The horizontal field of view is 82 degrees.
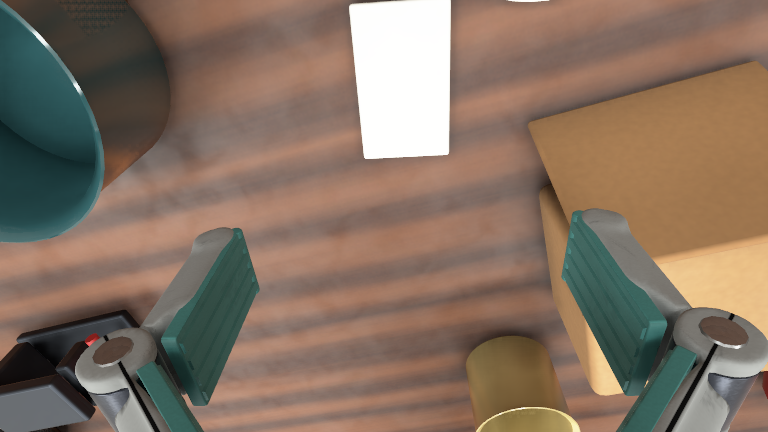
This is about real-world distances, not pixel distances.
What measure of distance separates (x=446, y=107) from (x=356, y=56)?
0.218 feet

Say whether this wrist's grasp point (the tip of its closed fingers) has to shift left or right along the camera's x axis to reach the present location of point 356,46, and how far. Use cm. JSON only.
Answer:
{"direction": "left", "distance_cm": 2.3}

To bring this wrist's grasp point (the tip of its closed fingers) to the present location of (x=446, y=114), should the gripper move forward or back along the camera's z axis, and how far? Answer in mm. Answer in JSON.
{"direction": "forward", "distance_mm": 156}

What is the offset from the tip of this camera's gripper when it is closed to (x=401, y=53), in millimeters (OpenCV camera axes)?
(4, -111, 136)

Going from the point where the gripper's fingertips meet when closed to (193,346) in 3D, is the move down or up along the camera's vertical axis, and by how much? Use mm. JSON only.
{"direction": "down", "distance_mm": 20}

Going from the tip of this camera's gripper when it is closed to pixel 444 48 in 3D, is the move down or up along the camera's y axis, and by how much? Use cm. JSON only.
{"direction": "up", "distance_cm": 11.3}

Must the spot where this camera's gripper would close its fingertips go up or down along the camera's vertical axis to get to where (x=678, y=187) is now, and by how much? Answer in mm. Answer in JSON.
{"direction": "up", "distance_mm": 26}

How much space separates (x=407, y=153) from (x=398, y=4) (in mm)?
95

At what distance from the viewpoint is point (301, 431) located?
501mm

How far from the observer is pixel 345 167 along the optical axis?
1.052ft

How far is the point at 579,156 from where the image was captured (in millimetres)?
266

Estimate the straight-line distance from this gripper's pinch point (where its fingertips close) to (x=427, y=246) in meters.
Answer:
0.22

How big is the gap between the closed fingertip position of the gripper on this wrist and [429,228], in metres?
0.21

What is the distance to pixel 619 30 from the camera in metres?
0.27

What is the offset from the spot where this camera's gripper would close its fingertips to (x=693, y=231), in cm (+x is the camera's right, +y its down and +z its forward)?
(14.8, -0.3, 8.4)

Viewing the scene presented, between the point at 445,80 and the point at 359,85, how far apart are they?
5.5 cm

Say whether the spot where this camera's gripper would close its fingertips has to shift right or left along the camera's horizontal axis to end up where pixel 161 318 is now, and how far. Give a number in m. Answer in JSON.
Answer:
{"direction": "left", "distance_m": 0.057}

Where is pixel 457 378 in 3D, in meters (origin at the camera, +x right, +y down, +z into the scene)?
(0.074, 0.164, 0.444)

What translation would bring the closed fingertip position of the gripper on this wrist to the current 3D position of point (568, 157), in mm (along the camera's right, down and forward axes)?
(106, -46, 132)

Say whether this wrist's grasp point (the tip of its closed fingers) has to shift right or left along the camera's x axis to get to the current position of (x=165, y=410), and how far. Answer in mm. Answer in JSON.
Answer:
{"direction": "left", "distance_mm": 46}
